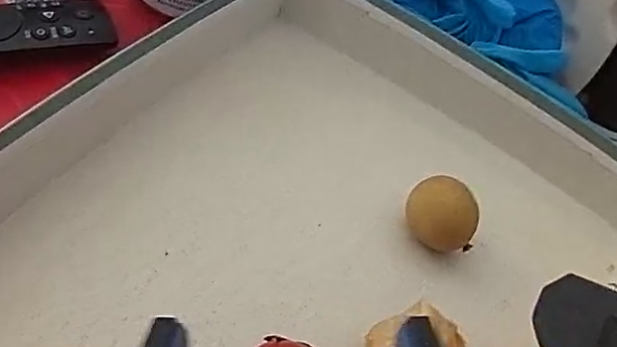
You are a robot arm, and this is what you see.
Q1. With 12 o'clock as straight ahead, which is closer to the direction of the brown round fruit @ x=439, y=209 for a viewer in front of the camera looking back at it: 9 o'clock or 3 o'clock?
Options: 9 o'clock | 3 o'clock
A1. 9 o'clock

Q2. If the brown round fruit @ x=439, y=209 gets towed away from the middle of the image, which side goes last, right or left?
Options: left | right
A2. left

